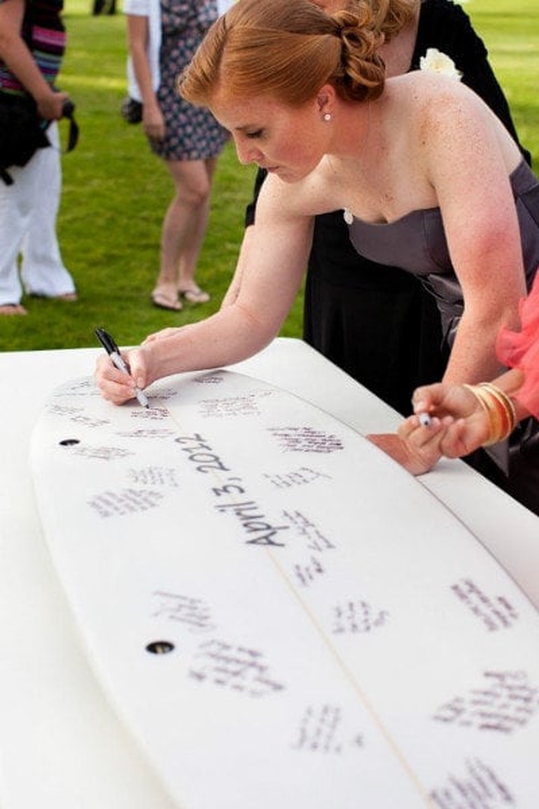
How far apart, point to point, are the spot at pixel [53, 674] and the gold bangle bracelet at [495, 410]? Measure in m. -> 0.62 meters
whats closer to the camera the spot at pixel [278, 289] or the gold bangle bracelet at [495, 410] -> the gold bangle bracelet at [495, 410]
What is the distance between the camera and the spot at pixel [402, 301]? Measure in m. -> 3.32 meters
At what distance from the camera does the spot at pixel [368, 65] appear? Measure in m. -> 2.64 meters
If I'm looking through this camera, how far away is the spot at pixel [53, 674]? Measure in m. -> 2.28 meters
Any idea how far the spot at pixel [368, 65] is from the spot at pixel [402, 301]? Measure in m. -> 0.73 meters
